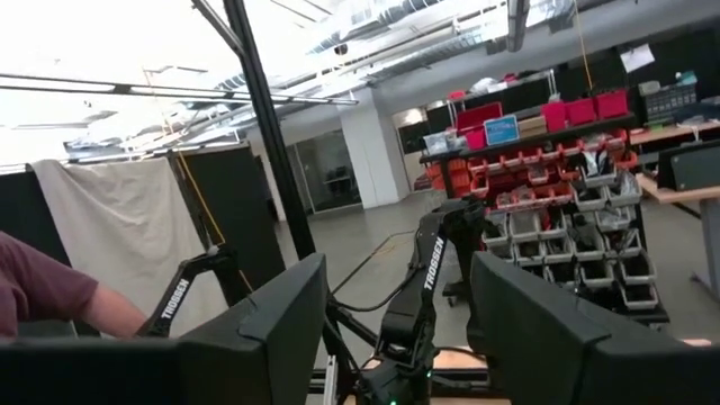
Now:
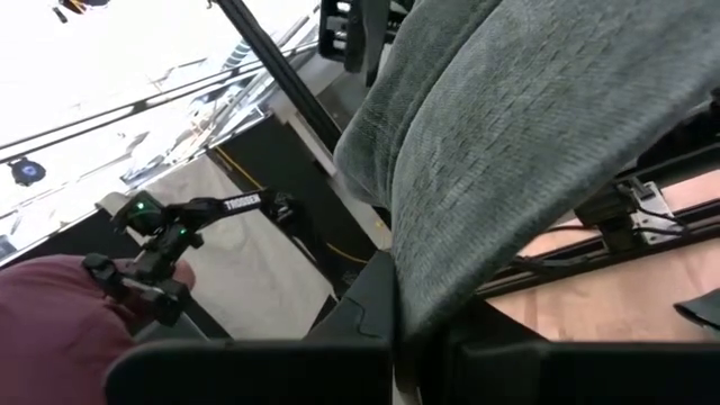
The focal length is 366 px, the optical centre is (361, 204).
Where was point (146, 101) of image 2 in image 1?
[131, 87]
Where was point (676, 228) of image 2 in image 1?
hidden
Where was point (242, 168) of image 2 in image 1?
[197, 184]
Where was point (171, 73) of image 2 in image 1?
[167, 70]
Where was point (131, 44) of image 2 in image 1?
[140, 31]
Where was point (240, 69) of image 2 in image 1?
[234, 94]
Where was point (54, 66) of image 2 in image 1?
[52, 18]
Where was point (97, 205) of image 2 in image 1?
[27, 165]
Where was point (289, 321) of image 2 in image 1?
hidden
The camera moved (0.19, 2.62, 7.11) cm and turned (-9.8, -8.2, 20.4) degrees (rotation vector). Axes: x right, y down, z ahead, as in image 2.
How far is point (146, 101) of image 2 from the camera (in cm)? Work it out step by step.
Match in image 1: (131, 87)
Lens distortion: small
With the camera's turn undone = (131, 87) rotated by (9.8, 8.2, -20.4) degrees = (153, 106)
Parallax in x = 153 - 146 = 7 px, too small to triangulate
Depth by eye ≈ 287.8 cm
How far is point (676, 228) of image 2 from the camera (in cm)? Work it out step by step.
Match in image 1: hidden, so can't triangulate
Depth by eye ≈ 62.3 cm
